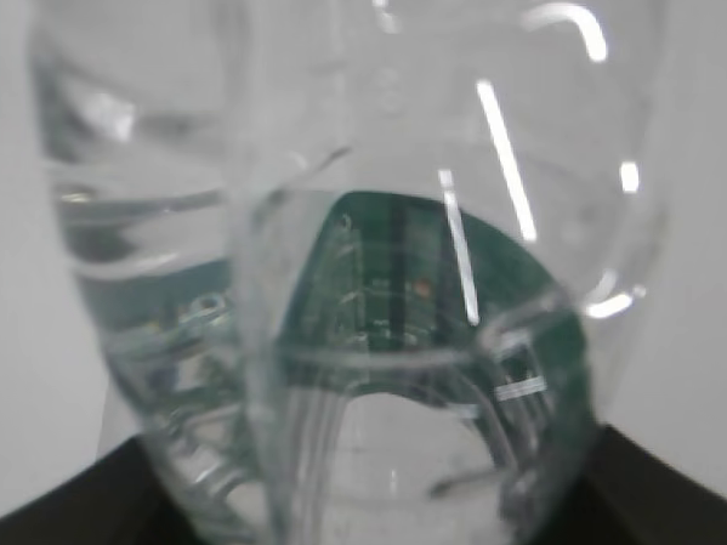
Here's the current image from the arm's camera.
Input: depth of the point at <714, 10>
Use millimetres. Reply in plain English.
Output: Measured from the camera, the point at <714, 10> is 251 mm away.
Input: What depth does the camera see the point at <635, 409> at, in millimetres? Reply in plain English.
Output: The depth of the point at <635, 409> is 262 mm.
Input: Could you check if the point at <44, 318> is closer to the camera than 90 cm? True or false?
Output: True
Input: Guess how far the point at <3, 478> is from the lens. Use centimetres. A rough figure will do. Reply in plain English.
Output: Relative to the camera, the point at <3, 478> sits at a depth of 36 cm.
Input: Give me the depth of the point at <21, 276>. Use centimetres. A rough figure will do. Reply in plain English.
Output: From the viewpoint of this photo, the point at <21, 276> is 37 cm away.
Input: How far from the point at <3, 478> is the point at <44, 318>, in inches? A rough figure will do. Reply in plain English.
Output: The 3D distance between the point at <44, 318> and the point at <3, 478> comes to 4 in.
